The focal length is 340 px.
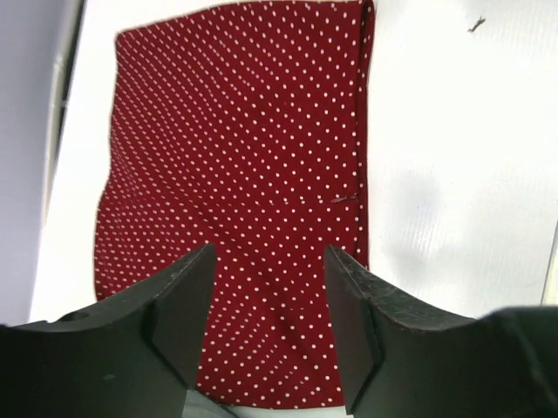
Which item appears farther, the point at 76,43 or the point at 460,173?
the point at 76,43

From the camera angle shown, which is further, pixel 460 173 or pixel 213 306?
pixel 213 306

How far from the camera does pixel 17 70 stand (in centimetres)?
56.9

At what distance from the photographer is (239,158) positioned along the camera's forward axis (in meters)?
0.363

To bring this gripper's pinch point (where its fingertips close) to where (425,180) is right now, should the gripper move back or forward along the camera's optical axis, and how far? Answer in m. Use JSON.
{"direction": "forward", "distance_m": 0.113}

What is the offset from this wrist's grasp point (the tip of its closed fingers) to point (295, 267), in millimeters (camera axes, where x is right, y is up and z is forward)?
(18, -33, 166)

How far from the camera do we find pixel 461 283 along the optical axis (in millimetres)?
243

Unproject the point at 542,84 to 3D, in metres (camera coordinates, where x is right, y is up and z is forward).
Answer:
(0.177, 0.088, 0.229)

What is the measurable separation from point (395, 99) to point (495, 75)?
71 mm

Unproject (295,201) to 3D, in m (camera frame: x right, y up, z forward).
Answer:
(0.013, 0.012, 0.322)

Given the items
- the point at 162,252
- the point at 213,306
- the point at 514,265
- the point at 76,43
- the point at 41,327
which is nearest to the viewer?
the point at 41,327

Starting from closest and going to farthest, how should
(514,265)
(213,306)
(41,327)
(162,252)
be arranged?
(41,327) → (514,265) → (213,306) → (162,252)

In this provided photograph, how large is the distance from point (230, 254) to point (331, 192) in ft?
0.405

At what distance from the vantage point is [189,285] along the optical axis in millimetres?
113

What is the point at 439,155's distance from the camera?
0.259 metres

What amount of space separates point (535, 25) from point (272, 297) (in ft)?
0.954

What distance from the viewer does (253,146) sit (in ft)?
1.164

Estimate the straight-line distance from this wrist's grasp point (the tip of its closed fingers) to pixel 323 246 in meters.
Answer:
0.159

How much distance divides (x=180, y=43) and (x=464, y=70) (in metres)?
0.340

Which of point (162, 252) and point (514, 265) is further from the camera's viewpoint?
point (162, 252)

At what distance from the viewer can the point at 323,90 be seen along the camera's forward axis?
0.316m

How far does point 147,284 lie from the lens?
99mm

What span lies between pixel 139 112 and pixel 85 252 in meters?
0.226

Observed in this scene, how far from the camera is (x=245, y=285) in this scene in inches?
13.16

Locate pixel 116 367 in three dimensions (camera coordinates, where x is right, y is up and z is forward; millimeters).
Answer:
(-31, -29, 63)

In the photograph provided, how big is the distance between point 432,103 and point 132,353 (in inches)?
10.67

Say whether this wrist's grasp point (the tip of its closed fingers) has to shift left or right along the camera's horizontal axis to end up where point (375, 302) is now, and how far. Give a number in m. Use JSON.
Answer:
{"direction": "right", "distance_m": 0.029}
